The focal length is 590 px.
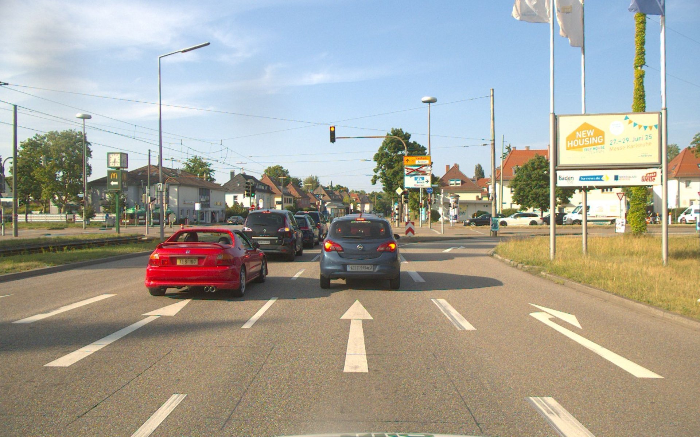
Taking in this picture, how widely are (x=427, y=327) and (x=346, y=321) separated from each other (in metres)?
1.20

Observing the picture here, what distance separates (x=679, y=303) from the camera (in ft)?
33.0

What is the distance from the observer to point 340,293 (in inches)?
452

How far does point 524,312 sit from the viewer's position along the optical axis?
9584 mm

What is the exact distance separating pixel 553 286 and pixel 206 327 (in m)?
8.34

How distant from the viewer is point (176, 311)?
921 cm

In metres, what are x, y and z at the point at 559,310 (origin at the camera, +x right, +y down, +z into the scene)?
(3.39, 1.52, 9.79)

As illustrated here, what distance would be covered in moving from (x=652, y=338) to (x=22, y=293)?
10.5 m

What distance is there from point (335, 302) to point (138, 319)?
10.8 feet

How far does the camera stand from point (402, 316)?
29.5 ft

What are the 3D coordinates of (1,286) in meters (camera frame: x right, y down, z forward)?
(-7.25, 1.39, 12.05)

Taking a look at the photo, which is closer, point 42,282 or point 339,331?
point 339,331

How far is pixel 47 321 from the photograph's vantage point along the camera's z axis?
811 cm

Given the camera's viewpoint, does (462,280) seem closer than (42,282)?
No

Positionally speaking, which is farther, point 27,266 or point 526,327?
point 27,266

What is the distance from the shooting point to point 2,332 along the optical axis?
7428 millimetres

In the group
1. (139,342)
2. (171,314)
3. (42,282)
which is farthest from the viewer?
(42,282)

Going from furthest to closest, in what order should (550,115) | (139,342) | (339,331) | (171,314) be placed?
1. (550,115)
2. (171,314)
3. (339,331)
4. (139,342)

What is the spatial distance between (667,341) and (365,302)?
4766 millimetres

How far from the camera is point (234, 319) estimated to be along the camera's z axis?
843 cm

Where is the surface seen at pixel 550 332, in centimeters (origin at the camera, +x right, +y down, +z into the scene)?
(261, 150, 788)

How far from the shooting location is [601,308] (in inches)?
399

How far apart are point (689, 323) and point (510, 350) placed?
11.9 ft
